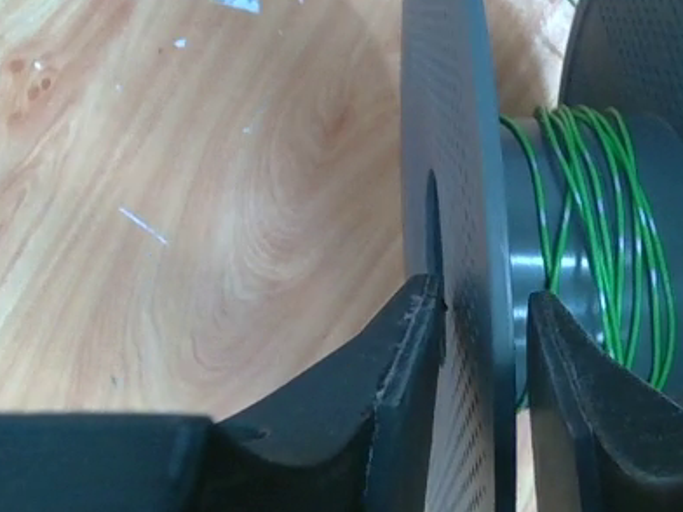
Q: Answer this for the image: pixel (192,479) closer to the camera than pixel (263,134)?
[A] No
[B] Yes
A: B
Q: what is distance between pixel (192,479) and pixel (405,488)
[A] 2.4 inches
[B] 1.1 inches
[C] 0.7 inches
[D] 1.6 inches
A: A
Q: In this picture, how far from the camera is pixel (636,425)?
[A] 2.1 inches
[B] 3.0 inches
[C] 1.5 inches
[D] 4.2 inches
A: B
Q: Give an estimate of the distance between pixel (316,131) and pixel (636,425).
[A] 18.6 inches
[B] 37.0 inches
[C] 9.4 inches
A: C
